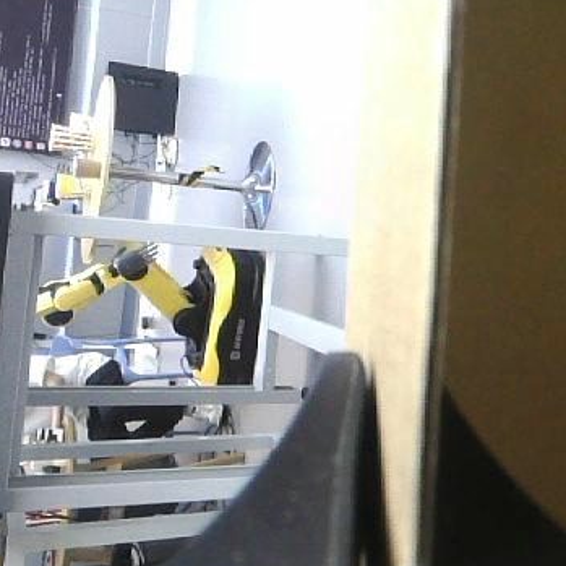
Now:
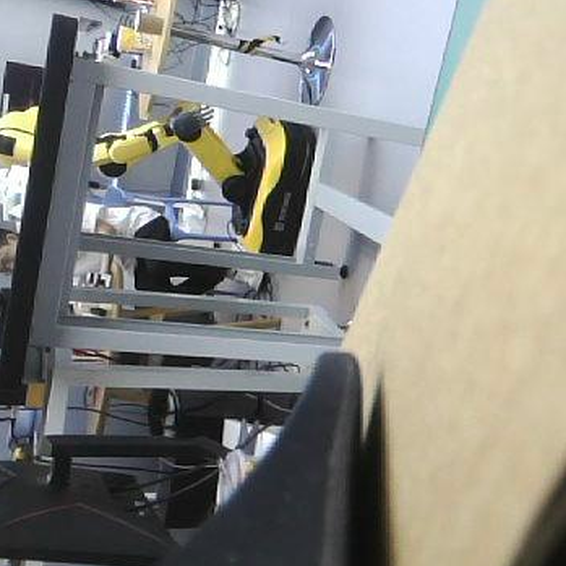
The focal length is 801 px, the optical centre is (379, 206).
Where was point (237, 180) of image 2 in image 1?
[188, 313]
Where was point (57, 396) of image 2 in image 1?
out of view
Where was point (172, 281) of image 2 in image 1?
[128, 427]
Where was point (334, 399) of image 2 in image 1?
on the gripper
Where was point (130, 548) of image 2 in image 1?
out of view
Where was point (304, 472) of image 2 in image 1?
on the gripper
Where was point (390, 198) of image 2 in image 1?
[342, 312]
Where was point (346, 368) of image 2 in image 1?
on the gripper
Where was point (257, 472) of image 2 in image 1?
on the gripper
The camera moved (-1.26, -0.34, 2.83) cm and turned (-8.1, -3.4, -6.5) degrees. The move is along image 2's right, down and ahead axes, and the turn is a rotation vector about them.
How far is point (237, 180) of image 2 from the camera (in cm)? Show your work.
In image 1: (188, 313)
Lens distortion: small
Without the rotation = (188, 313) rotated by (8.1, 3.4, 6.5) degrees = (234, 180)
Disparity in x = 234 - 237 = -3 px, too small to triangulate
Depth by eye: about 301.0 cm
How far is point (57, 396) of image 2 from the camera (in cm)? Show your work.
In image 1: out of view, so can't triangulate
Depth by eye: about 235.7 cm
